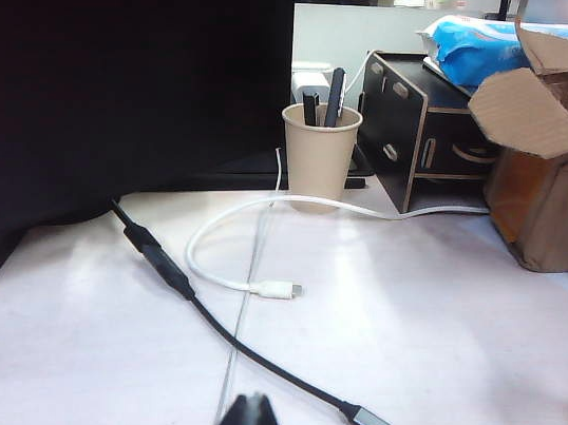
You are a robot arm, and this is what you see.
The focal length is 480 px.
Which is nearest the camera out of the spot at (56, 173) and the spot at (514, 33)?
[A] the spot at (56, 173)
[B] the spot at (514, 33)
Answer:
[A] the spot at (56, 173)
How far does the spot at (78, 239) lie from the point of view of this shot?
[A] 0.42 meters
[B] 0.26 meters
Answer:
[A] 0.42 meters
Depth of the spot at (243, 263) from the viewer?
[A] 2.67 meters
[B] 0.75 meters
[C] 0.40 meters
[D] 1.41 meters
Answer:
[C] 0.40 meters
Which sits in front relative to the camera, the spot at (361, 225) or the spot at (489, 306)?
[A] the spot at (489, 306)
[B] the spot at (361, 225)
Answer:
[A] the spot at (489, 306)
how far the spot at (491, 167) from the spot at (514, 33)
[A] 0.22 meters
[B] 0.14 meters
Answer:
[B] 0.14 meters
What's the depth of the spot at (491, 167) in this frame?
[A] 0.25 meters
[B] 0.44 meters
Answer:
[B] 0.44 meters
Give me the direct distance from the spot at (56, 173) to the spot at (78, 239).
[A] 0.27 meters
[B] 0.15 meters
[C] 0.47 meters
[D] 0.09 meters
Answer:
[D] 0.09 meters
